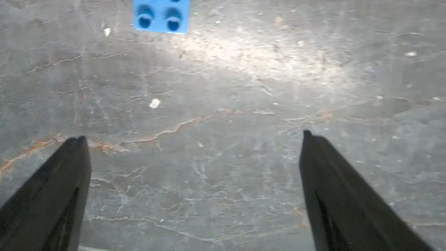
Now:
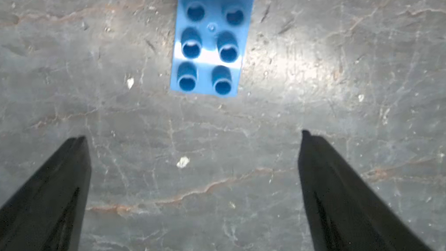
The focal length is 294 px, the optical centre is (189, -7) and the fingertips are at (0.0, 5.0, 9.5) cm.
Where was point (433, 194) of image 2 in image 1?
[377, 135]
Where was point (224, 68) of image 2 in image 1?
[175, 10]
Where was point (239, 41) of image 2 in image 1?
out of view
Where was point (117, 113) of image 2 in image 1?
[98, 59]
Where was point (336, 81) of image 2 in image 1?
[277, 28]
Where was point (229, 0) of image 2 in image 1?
out of view
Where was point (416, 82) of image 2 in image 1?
[347, 28]
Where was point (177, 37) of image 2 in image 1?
out of view
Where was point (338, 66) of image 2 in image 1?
[277, 15]
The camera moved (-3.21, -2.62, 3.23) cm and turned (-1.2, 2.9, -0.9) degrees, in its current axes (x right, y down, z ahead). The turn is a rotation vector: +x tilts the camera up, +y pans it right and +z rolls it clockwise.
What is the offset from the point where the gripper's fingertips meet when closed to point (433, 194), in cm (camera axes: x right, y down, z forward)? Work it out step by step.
Same point in image 1: (377, 135)
Lens distortion: small
Corrected for the turn = (377, 135) rotated by (1.2, -2.9, 0.9) degrees = (353, 126)
Shift in x = 353 − 433 = -80 px
Pixels from centre = 353 − 189 = 164 px
Depth = (focal length × move right − pixels from centre × move ahead) / shift = (294 × (-3.21) − 164 × 3.23) / (-80) = (-943.74 − 529.72) / (-80) = -1473.46 / (-80) = 18.4 cm
Right of the camera ≈ 15.3 cm
Down from the camera ≈ 11.8 cm
From the fingertips = (right, down, depth) − fingertips = (15.3, 11.8, 18.4) − (0.0, 5.0, 9.5) = (15.3, 6.8, 8.9) cm
Between the fingers? no
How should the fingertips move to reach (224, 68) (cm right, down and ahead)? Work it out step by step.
Same point in image 1: (175, 10)
Lens distortion: small
Corrected for the turn = (175, 10) rotated by (1.2, -2.9, 0.9) degrees = (160, 4)
Shift in x = 160 − 224 = -64 px
Pixels from centre = 160 − 189 = -29 px
Depth = (focal length × move right − pixels from centre × move ahead) / shift = (294 × (-3.21) − (-29) × 3.23) / (-64) = (-943.74 − (-93.67)) / (-64) = -850.07 / (-64) = 13.3 cm
Right of the camera ≈ 1.6 cm
Down from the camera ≈ 3.2 cm
From the fingertips = (right, down, depth) − fingertips = (1.6, 3.2, 13.3) − (0.0, 5.0, 9.5) = (1.6, -1.8, 3.8) cm
Between the fingers? no
